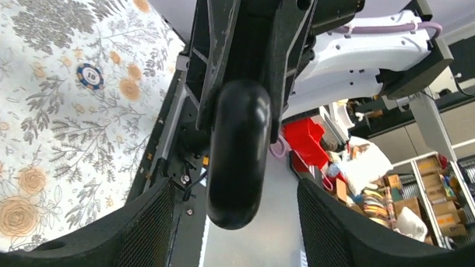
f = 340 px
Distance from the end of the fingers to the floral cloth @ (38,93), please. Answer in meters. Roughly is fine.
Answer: 0.36
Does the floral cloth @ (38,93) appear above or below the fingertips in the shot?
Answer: above
